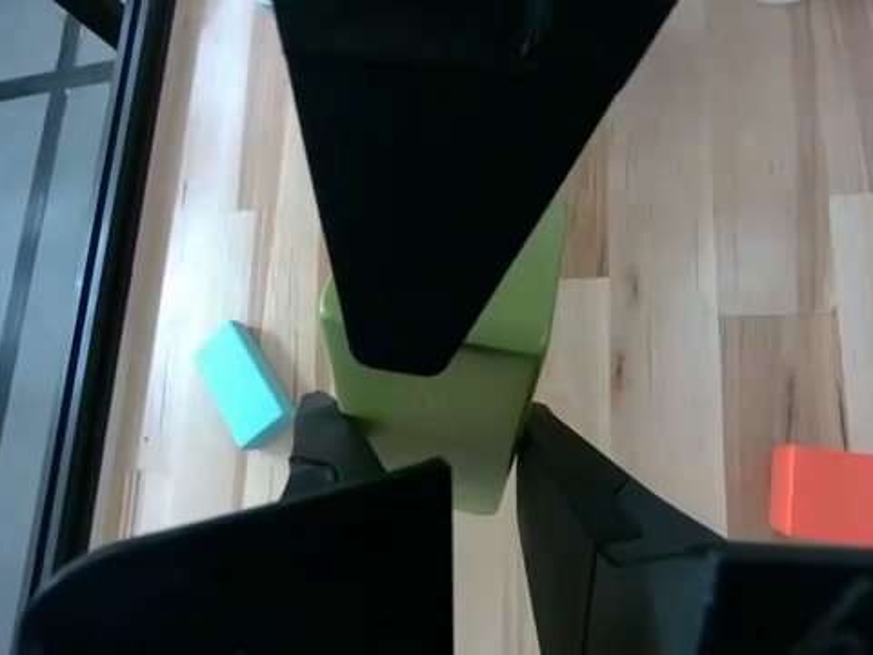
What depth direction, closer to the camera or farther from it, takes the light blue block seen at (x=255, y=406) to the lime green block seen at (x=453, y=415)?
closer

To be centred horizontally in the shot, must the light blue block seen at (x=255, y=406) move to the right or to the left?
right

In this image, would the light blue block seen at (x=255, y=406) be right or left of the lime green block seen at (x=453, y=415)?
left

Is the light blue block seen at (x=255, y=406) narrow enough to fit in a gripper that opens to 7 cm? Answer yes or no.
yes

